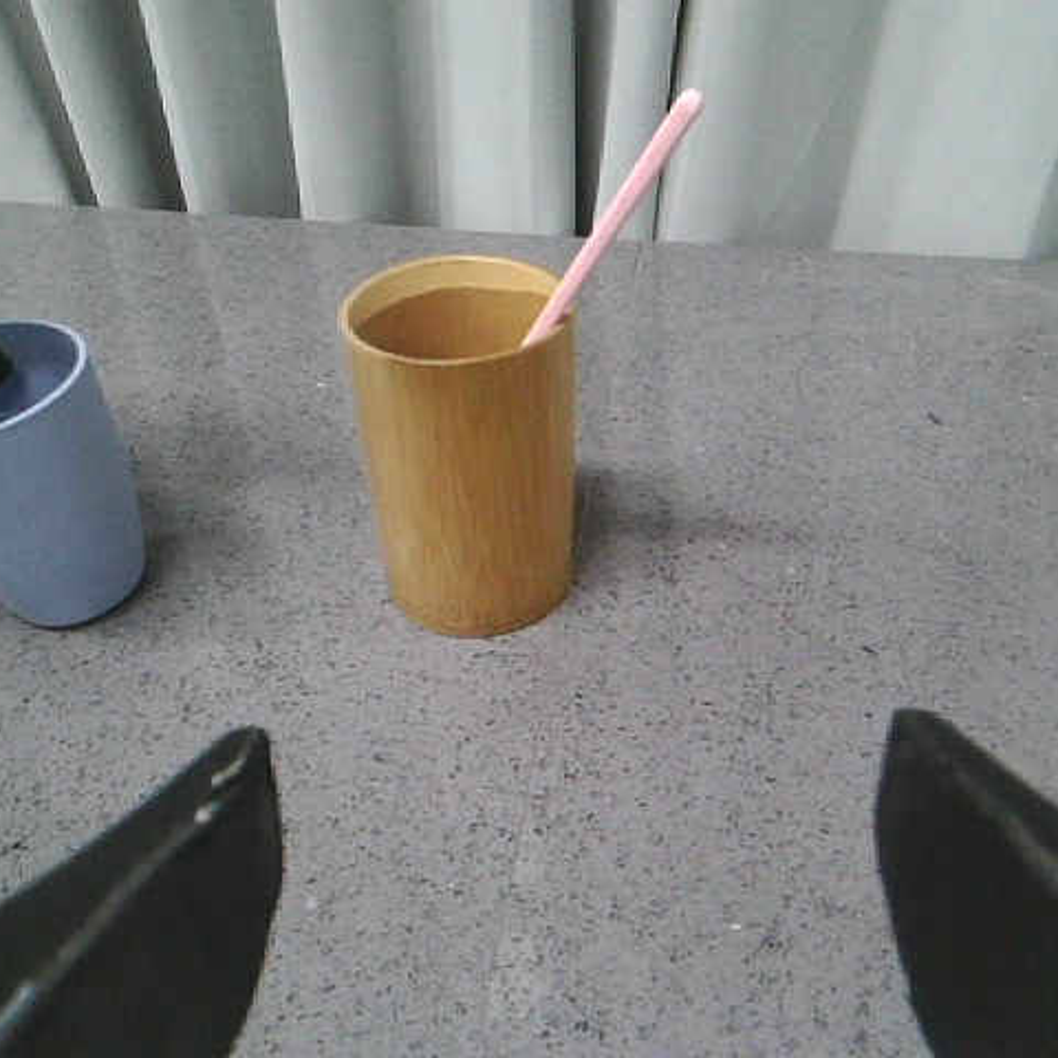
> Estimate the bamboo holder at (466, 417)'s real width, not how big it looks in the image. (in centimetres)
7.6 cm.
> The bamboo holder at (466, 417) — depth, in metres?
0.360 m.
